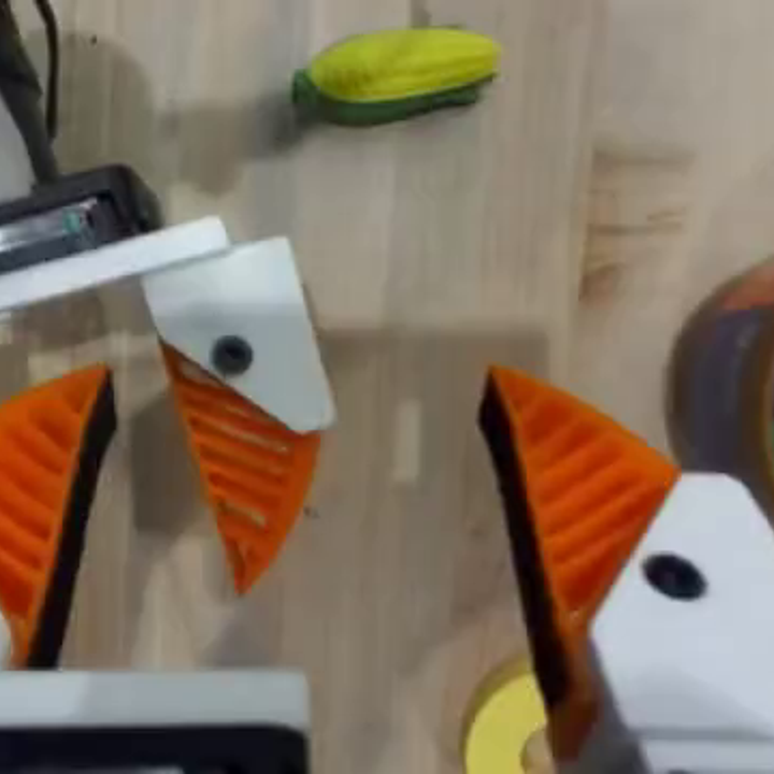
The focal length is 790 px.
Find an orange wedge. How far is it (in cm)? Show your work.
Pixel: (235, 484)
Edges: (199, 470), (311, 432)
Size in the image = √((311 − 199)² + (470 − 432)²) = 118 px
True size ≈ 3.4 cm
Distance = focal length × true size / size in the image = 790 × 3.4 / 118 = 22.8 cm
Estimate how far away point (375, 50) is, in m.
0.348
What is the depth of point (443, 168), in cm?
37.6
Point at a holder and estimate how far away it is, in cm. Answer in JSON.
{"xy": [738, 388], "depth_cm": 30.0}
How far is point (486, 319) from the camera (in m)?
0.379
